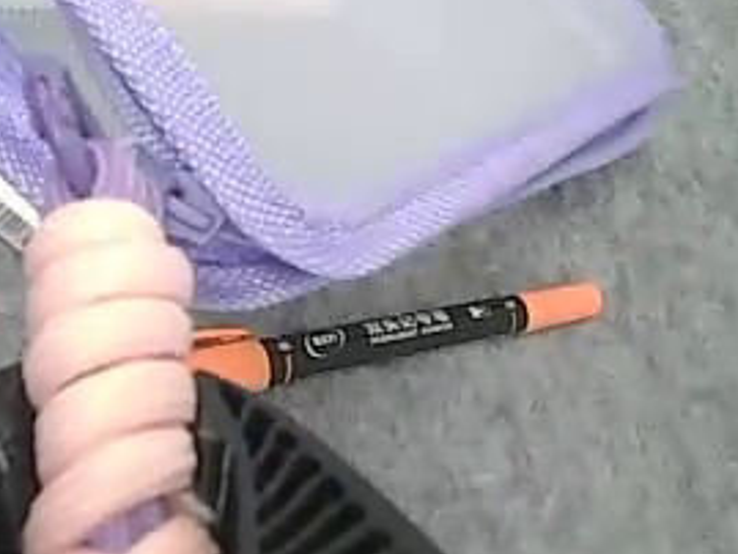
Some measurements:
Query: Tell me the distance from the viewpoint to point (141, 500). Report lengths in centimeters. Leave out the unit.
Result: 11.8
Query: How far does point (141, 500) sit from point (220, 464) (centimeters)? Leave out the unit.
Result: 0.8
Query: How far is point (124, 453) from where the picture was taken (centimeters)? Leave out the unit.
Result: 11.7
